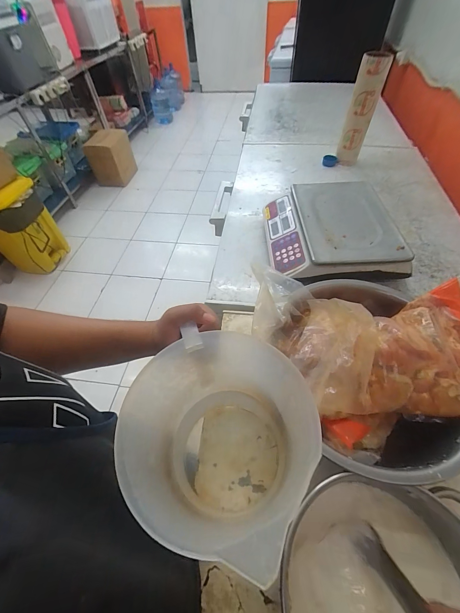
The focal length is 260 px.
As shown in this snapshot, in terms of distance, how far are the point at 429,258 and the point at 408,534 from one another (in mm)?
659

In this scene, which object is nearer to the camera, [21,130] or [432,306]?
[432,306]

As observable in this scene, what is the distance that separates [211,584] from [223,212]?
90.1 cm

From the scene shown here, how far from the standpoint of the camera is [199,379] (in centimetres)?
39.1

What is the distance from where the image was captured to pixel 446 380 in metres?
0.377

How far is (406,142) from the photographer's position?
109.1cm

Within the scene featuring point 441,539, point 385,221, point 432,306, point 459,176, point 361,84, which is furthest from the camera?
point 459,176

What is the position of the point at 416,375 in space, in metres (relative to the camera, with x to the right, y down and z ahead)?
(0.281, 0.105, 0.387)

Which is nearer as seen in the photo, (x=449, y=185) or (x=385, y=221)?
(x=385, y=221)

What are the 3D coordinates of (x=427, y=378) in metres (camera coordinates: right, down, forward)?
(0.294, 0.108, 0.382)

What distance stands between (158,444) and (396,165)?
4.109 feet

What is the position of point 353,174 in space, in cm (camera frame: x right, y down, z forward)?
(48.5, -51.9, 100.4)

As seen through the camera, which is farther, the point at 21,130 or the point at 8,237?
the point at 21,130

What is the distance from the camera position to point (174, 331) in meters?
0.346

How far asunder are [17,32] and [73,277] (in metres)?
1.647

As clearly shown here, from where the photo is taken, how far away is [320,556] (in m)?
0.355

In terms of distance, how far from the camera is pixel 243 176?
104.3cm

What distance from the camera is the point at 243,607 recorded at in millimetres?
354

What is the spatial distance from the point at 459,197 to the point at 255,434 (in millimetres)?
1809

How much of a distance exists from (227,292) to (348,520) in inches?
19.88

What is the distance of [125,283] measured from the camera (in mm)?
1907

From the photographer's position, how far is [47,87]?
191.0cm

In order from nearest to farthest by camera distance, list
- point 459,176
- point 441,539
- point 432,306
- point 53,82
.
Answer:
1. point 441,539
2. point 432,306
3. point 459,176
4. point 53,82
